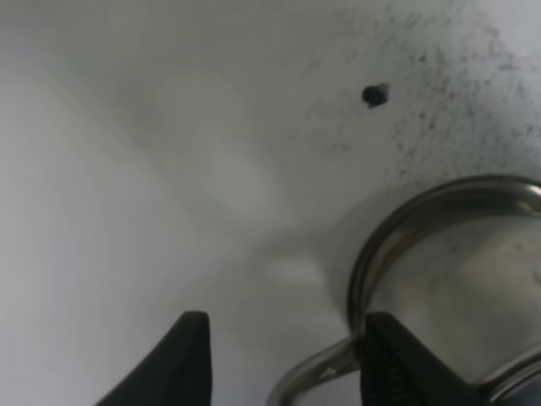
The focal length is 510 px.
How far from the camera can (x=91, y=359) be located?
181mm

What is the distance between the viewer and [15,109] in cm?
16.1

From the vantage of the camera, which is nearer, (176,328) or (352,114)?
(176,328)

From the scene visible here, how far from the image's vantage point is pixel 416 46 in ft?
0.50

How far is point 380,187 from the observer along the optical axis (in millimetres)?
163

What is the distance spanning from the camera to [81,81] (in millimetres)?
159

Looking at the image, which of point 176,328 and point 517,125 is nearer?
point 176,328

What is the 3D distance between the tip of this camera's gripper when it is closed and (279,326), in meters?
0.05

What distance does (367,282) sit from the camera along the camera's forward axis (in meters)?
0.17

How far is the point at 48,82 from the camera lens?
0.521 ft

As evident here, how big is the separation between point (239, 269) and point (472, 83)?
0.305ft

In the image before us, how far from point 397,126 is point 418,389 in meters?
0.09

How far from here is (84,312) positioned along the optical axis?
0.581 ft

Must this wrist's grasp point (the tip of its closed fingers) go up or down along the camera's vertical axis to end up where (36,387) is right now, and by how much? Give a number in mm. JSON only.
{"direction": "down", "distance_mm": 35}

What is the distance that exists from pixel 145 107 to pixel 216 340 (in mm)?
81

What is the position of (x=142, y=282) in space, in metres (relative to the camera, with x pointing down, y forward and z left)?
(0.026, 0.174, 0.044)

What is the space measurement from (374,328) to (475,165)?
0.251 ft

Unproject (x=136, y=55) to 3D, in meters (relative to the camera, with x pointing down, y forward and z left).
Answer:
(-0.045, 0.156, 0.042)

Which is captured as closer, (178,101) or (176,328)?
(176,328)

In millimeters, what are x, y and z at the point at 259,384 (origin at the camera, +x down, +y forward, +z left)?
(63, 182, 5)

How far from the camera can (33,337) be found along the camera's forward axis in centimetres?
18.0

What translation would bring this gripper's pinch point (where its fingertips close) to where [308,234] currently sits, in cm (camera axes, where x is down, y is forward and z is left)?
(-2.1, 4.4, -0.8)

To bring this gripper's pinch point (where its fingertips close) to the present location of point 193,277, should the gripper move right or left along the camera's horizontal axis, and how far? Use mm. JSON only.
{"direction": "left", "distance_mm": 31}

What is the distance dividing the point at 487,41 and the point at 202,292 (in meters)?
0.12

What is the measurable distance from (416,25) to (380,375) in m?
0.10
